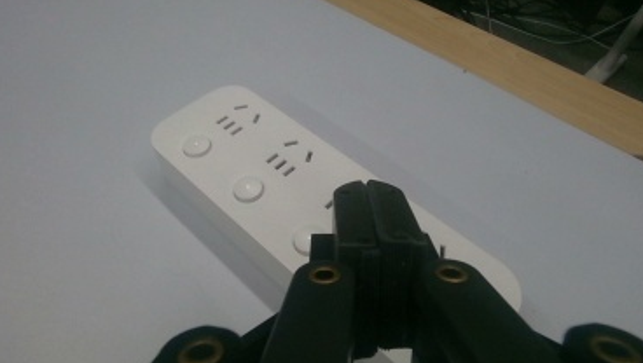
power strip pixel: (243,184)
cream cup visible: false
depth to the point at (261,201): 18.4cm
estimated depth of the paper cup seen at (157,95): can't see any paper cup
